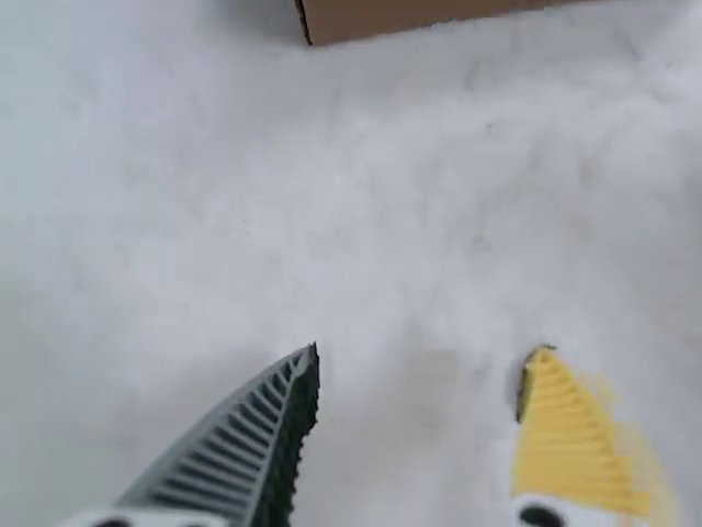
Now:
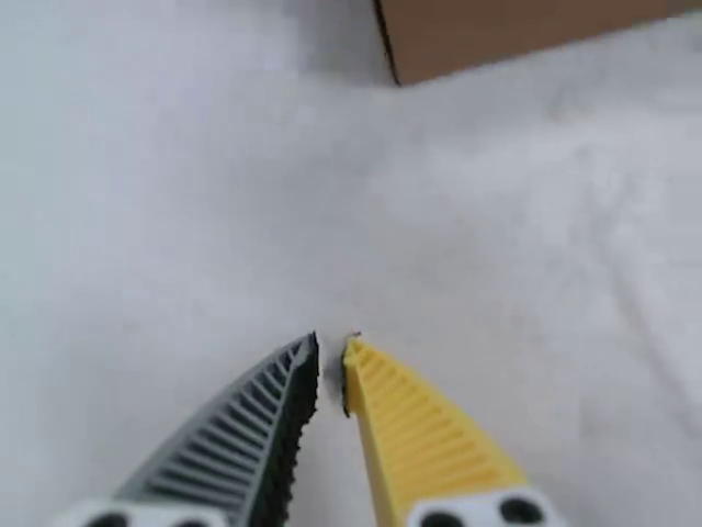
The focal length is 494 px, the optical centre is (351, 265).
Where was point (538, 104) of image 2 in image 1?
[450, 76]
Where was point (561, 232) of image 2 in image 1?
[467, 205]
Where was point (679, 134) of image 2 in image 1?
[581, 111]
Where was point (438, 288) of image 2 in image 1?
[347, 259]
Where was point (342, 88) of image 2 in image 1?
[254, 47]
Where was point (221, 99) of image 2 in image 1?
[121, 52]
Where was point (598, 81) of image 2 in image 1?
[509, 55]
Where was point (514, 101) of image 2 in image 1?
[428, 71]
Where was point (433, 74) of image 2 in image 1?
[349, 38]
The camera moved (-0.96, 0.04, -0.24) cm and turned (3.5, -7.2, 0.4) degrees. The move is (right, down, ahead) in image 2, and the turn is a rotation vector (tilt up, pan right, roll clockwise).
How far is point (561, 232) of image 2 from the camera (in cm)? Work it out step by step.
Match in image 1: (467, 205)
Lens distortion: small
Corrected for the turn = (467, 205) rotated by (-3.5, 7.2, -0.4) degrees = (534, 233)
Parallax in x = 534 - 561 = -27 px
Pixels from centre = 534 - 351 = 183 px
Depth = (focal length × move right - pixels from centre × move ahead) / parallax = (494 × (-0.96) - 183 × (-0.24)) / (-27) = (-474.24 - (-43.92)) / (-27) = -430.32 / (-27) = 15.9 cm
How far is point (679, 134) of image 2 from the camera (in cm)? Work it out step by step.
Match in image 1: (581, 111)
Lens distortion: small
Corrected for the turn = (581, 111) rotated by (-3.5, 7.2, -0.4) degrees = (656, 132)
Parallax in x = 656 - 679 = -23 px
Pixels from centre = 656 - 351 = 305 px
Depth = (focal length × move right - pixels from centre × move ahead) / parallax = (494 × (-0.96) - 305 × (-0.24)) / (-23) = (-474.24 - (-73.2)) / (-23) = -401.04 / (-23) = 17.4 cm
